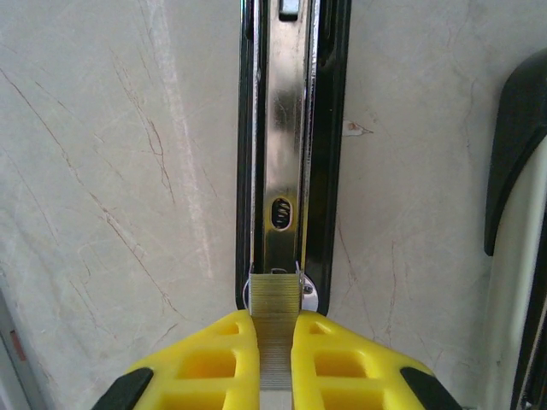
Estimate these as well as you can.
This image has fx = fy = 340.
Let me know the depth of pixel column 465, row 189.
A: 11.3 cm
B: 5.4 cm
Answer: A: 11.3 cm
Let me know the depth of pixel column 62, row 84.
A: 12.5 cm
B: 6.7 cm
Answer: A: 12.5 cm
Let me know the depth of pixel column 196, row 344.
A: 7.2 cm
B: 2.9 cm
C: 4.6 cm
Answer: A: 7.2 cm
